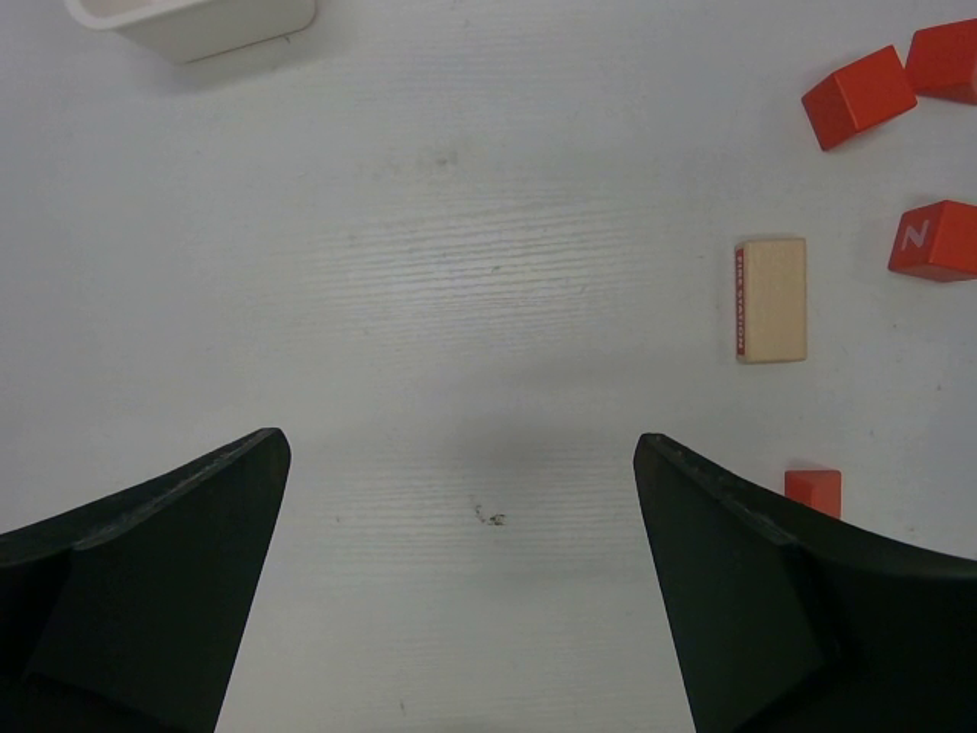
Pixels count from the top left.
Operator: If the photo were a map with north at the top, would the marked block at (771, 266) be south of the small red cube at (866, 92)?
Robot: yes
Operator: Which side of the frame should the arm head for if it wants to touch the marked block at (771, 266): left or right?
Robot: right
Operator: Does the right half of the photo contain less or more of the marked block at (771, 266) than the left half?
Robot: more
